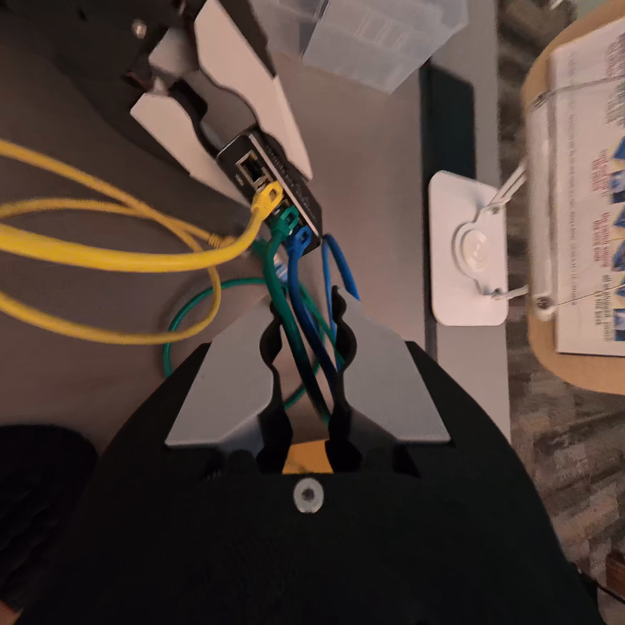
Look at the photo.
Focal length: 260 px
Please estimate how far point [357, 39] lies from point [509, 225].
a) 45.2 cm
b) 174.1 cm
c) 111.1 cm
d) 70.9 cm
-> b
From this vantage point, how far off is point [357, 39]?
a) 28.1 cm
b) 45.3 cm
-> a
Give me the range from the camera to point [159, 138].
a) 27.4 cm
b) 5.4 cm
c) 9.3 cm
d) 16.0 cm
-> d
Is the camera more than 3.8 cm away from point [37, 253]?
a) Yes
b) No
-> a
